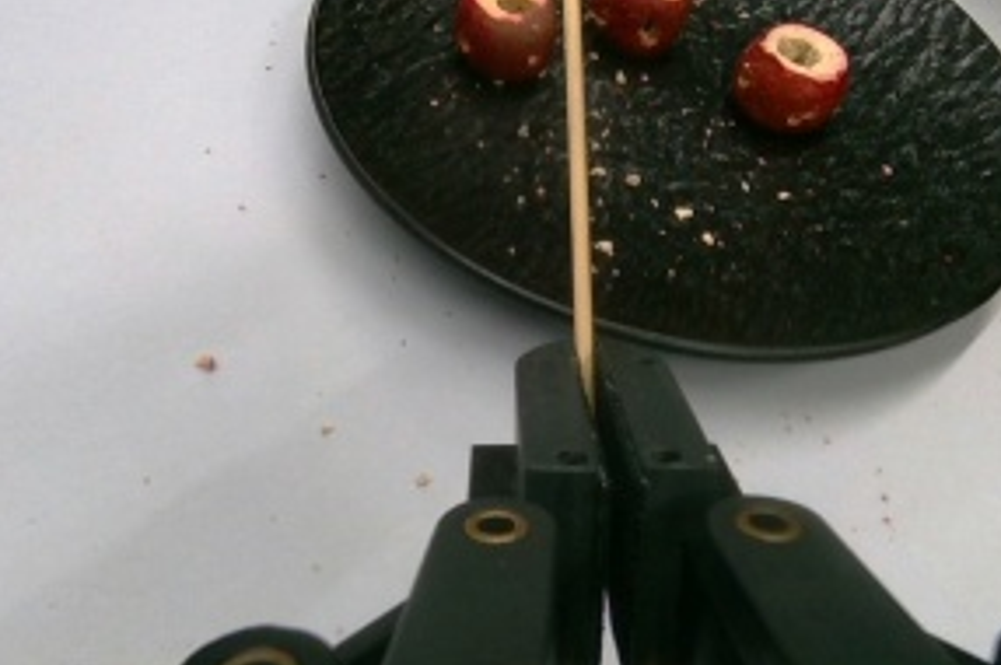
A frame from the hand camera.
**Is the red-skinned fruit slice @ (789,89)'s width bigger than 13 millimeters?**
yes

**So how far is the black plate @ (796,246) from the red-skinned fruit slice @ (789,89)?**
48 millimeters

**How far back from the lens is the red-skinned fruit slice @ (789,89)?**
209 millimeters

